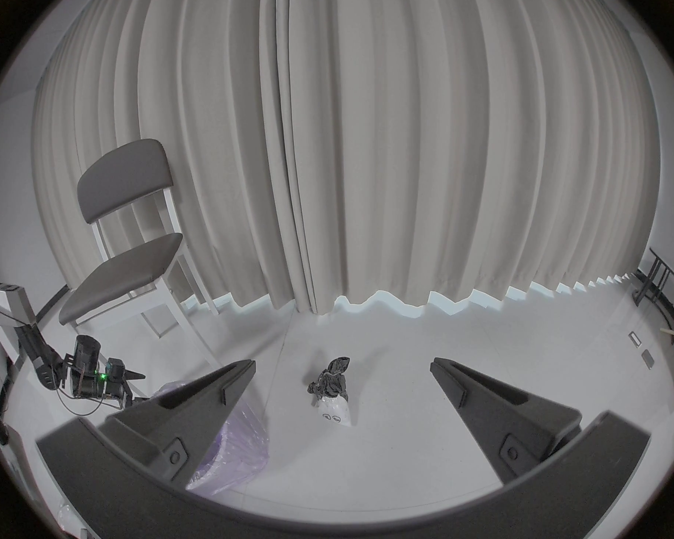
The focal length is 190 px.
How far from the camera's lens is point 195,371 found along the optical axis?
570 mm

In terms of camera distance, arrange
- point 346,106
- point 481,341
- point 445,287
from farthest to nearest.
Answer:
point 445,287 > point 481,341 > point 346,106

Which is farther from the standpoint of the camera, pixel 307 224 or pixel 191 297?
pixel 191 297

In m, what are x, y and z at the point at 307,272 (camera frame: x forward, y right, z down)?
(0.685, -0.106, 0.012)

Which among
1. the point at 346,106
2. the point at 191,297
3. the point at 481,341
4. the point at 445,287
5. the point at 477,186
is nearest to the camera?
the point at 346,106

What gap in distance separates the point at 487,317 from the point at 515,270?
232mm

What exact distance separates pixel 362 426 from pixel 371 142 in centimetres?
79.8

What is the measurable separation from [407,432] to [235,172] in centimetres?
94.3

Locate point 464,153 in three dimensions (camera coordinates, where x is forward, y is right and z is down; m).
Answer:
(0.462, 0.390, -0.357)

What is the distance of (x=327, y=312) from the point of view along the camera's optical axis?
30.11 inches

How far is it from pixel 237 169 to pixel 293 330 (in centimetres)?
61.7

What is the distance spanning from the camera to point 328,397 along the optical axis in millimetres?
412

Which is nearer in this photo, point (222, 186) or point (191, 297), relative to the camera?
point (222, 186)

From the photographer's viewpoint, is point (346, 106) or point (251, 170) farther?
point (251, 170)

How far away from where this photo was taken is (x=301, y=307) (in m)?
0.790

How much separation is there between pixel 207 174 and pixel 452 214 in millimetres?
860

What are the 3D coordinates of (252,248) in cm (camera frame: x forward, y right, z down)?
(76.9, -35.7, -8.7)

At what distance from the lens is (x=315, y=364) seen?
60.4 cm

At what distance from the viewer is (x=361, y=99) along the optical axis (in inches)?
16.71

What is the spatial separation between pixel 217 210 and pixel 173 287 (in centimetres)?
57.5

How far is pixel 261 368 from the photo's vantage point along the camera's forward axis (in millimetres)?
600

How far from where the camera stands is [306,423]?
17.31 inches

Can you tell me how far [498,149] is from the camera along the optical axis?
1.388 ft
